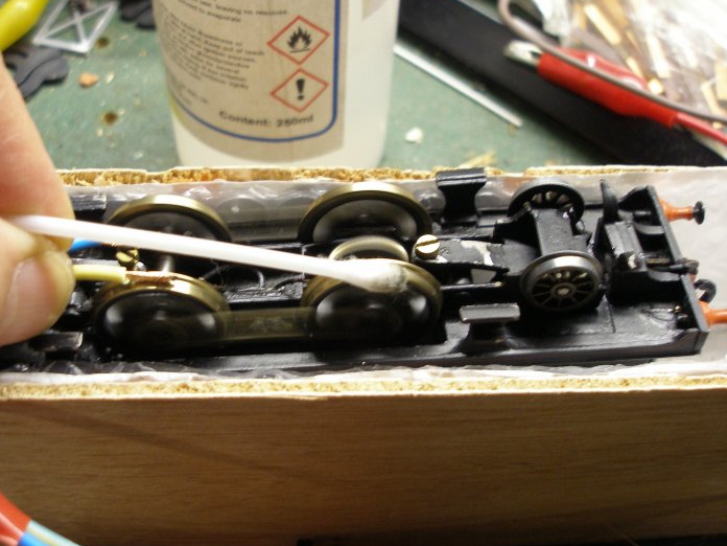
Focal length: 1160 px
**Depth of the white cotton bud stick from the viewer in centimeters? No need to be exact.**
19

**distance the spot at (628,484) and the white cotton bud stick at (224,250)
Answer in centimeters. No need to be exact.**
9

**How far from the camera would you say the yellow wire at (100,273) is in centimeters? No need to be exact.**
20

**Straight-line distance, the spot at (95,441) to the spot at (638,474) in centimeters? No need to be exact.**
10

